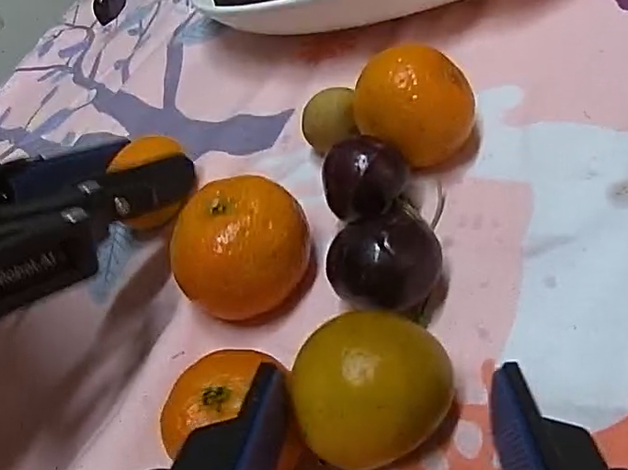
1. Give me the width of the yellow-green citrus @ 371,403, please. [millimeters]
36
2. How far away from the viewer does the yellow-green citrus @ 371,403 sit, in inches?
4.4
